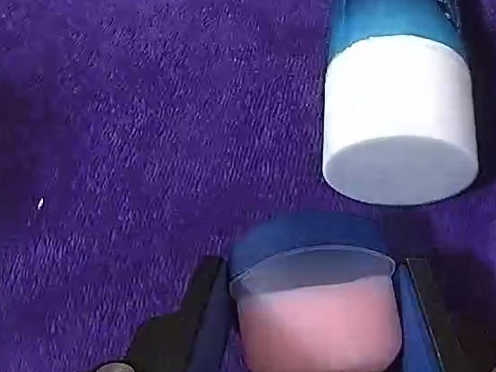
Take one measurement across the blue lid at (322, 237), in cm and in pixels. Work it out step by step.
Actual span ≈ 3.2 cm
Endpoints: (230, 251), (379, 229)
Apparent span = √((379 − 230)² + (251 − 229)²) = 151 px
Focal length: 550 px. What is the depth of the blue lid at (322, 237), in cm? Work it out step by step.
Distance = focal length × actual span ÷ apparent span = 550 × 3.2 ÷ 151 = 11.7 cm
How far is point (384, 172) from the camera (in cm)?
11.8
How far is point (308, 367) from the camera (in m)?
0.104
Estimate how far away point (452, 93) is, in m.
0.117
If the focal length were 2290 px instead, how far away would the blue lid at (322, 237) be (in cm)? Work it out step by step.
Distance = focal length × actual span ÷ apparent span = 2290 × 3.2 ÷ 151 = 48.5 cm
